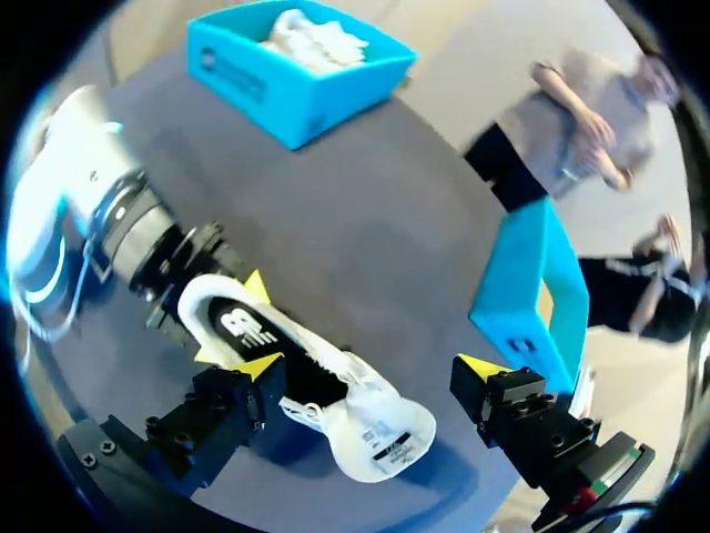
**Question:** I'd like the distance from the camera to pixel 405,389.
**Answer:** 13 inches.

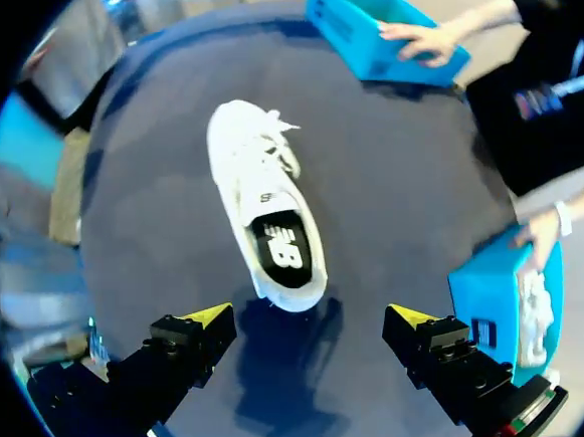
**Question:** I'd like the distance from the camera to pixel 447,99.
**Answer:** 15 inches.

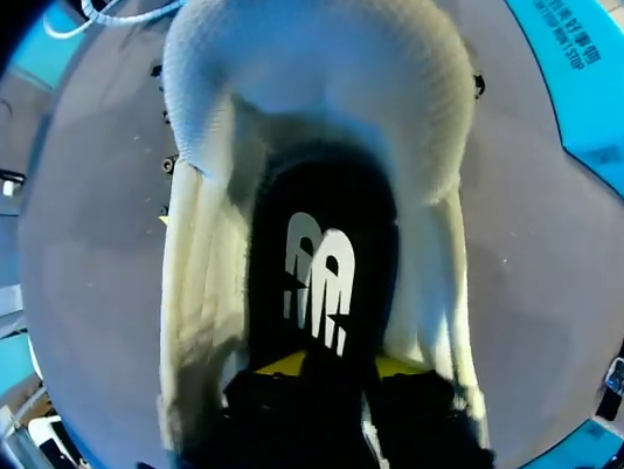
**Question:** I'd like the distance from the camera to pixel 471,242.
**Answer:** 5 inches.

